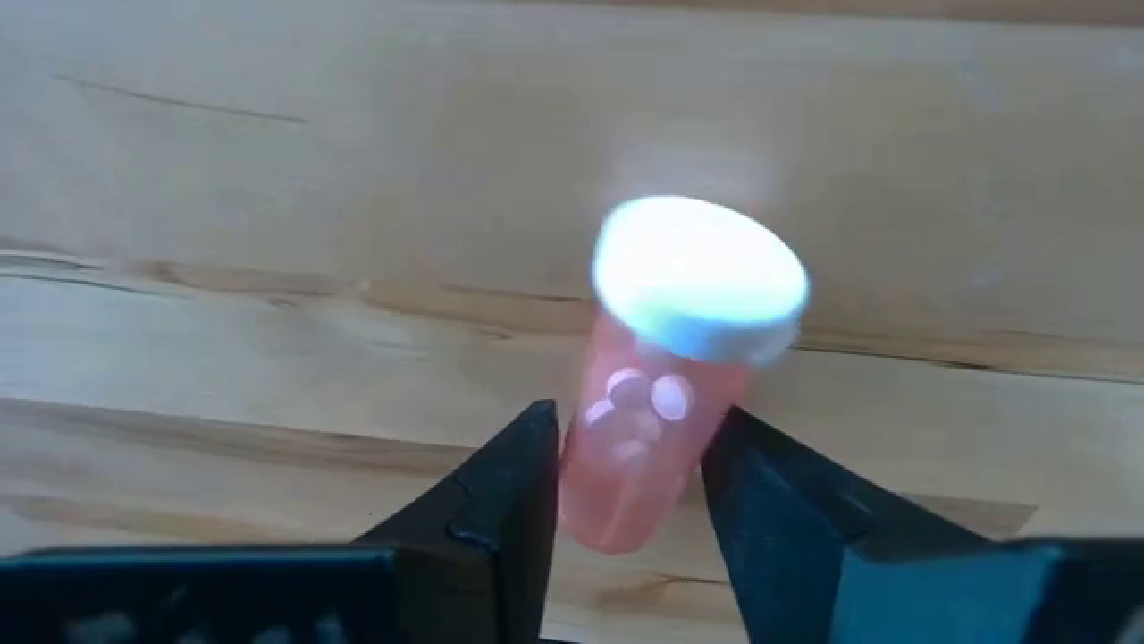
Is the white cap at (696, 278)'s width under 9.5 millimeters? no
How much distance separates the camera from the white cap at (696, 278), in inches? 3.1 inches
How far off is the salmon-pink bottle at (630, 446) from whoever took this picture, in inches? 3.5 inches
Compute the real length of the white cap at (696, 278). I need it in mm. 31 millimeters
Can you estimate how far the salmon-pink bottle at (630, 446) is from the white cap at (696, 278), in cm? 2.8 centimeters
